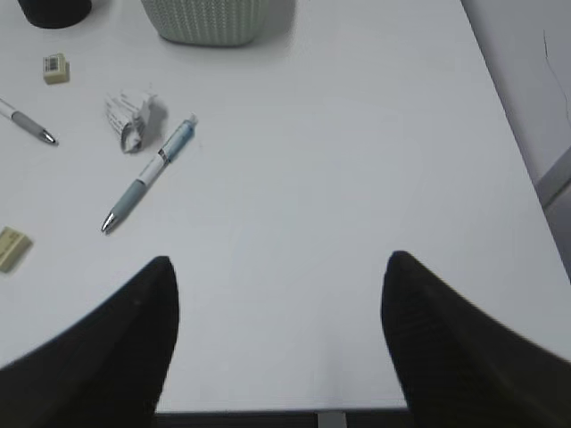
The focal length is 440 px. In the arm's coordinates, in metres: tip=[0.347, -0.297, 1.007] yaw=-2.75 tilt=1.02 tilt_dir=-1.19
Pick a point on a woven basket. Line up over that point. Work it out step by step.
Woven basket: pixel (211, 22)
Spot straight below the gripper: (273, 413)
Error right in the image ≈ -0.067 m
Error up in the image ≈ 0.374 m
Image right, in the arm's axes = (cos(yaw), sin(yaw)) = (cos(-2.75), sin(-2.75)) = (-0.924, -0.382)
Image up, in the arm's axes = (-sin(yaw), cos(yaw)) = (0.382, -0.924)
Move = error right * image right + error up * image up = -0.067 * (-0.924, -0.382) + 0.374 * (0.382, -0.924) = (0.205, -0.320) m
New position = tip + move = (0.347, -0.297) + (0.205, -0.320) = (0.552, -0.617) m
Distance to move = sqrt(0.205^2 + (-0.320)^2) = 0.380 m
Lined up already (within 0.02 m)? 0.380 >= 0.02, so no
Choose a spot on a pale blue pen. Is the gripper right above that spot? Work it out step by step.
Pale blue pen: pixel (183, 134)
Spot straight below the gripper: (273, 413)
Error right in the image ≈ -0.088 m
Error up in the image ≈ 0.247 m
Image right, in the arm's axes = (cos(yaw), sin(yaw)) = (cos(-2.75), sin(-2.75)) = (-0.924, -0.382)
Image up, in the arm's axes = (-sin(yaw), cos(yaw)) = (0.382, -0.924)
Move = error right * image right + error up * image up = -0.088 * (-0.924, -0.382) + 0.247 * (0.382, -0.924) = (0.176, -0.195) m
New position = tip + move = (0.347, -0.297) + (0.176, -0.195) = (0.523, -0.492) m
Distance to move = sqrt(0.176^2 + (-0.195)^2) = 0.263 m
Lined up (within 0.02 m)? 0.263 >= 0.02, so no
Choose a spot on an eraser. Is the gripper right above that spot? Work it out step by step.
Eraser: pixel (56, 73)
Spot straight below the gripper: (273, 413)
Error right in the image ≈ -0.226 m
Error up in the image ≈ 0.323 m
Image right, in the arm's axes = (cos(yaw), sin(yaw)) = (cos(-2.75), sin(-2.75)) = (-0.924, -0.382)
Image up, in the arm's axes = (-sin(yaw), cos(yaw)) = (0.382, -0.924)
Move = error right * image right + error up * image up = -0.226 * (-0.924, -0.382) + 0.323 * (0.382, -0.924) = (0.332, -0.212) m
New position = tip + move = (0.347, -0.297) + (0.332, -0.212) = (0.679, -0.509) m
Distance to move = sqrt(0.332^2 + (-0.212)^2) = 0.394 m
Lined up (within 0.02 m)? 0.394 >= 0.02, so no
